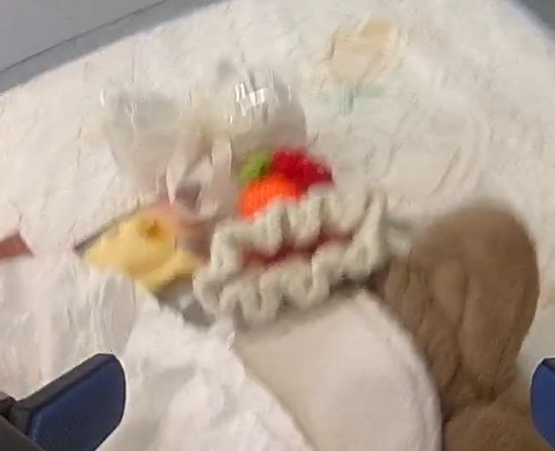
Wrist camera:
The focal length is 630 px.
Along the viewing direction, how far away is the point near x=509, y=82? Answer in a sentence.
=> In camera coordinates, the point near x=509, y=82 has a depth of 373 mm.
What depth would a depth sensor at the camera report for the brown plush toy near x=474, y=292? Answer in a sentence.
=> From where the picture was taken, the brown plush toy near x=474, y=292 is about 192 mm away.
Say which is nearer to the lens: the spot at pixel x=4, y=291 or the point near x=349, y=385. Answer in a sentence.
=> Measured from the camera, the closer of the spot at pixel x=4, y=291 and the point near x=349, y=385 is the point near x=349, y=385.
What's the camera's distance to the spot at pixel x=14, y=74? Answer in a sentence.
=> Judging by eye, the spot at pixel x=14, y=74 is 1655 mm from the camera.
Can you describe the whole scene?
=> Several items are heaped on a pale, mottled surface, including a ruffled cream and reddish knitted-looking piece, orange, red and green fuzzy pieces, and a yellow item. A brown plush item lies to the right beside a cream soft shape, and clear shiny objects sit behind the pile. Crumpled white material is at the lower left, and blue and black gripper tips show at the bottom corners.
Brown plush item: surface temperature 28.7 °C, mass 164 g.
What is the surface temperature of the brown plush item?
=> 28.7 °C
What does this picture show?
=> A blurry close view of a pile of soft and crocheted-looking items, a brown plush item and some clear shiny objects on a whitish surface, with dark blue gripper tips at the edges.
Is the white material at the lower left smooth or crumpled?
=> Crumpled
